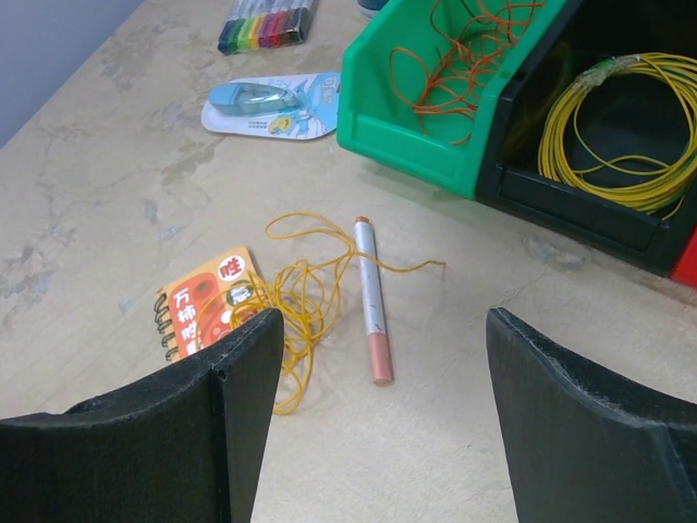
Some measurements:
Is it the point at (198, 253) or the point at (621, 501) that's farther from the camera? -> Farther: the point at (198, 253)
Checking: how far is the point at (575, 405) from my camera right now? Answer in m. -> 0.076 meters from the camera.
I wonder if the point at (459, 128) is further away from the camera than the point at (179, 409). Yes or no? -> yes
From the camera, how far is the point at (529, 221)? Answer in m. -> It's about 0.286 meters away.
